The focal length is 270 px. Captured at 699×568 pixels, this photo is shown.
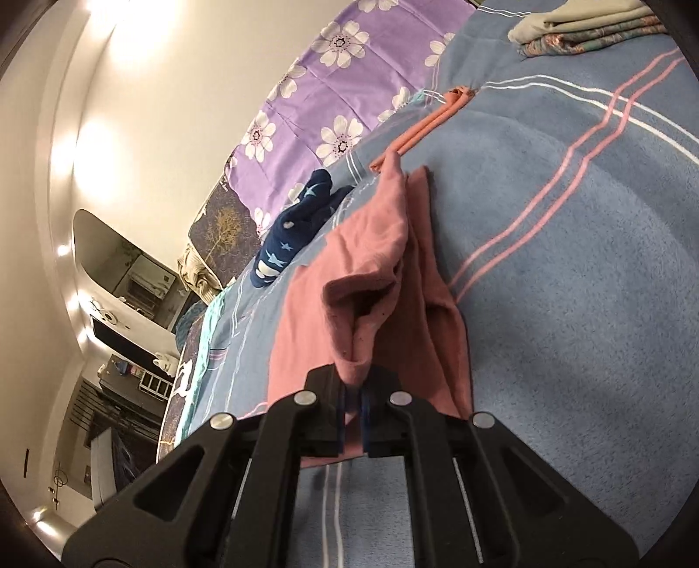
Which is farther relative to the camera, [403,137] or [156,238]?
[156,238]

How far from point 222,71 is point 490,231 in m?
1.512

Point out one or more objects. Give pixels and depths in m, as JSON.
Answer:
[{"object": "pink cloth", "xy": [371, 279], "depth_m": 0.124}]

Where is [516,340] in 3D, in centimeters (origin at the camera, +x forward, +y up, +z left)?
(11.2, -3.2, -8.3)

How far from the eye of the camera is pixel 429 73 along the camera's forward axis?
748 millimetres

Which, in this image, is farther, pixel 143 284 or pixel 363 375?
pixel 143 284

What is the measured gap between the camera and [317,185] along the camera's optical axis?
552 millimetres

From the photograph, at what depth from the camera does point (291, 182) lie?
1124 mm

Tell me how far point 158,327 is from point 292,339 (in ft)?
11.214

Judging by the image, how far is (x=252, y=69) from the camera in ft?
3.186

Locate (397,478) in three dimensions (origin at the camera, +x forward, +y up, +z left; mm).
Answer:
(117, -113, -26)

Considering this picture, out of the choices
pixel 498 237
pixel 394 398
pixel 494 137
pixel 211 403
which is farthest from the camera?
pixel 211 403

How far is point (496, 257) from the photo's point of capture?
14.4 centimetres

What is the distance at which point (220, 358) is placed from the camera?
2.498 feet

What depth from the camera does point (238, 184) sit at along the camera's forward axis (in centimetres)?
125.9

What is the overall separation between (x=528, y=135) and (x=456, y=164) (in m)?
0.077

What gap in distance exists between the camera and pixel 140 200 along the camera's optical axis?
1.451 metres

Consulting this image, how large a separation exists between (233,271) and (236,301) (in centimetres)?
58.9
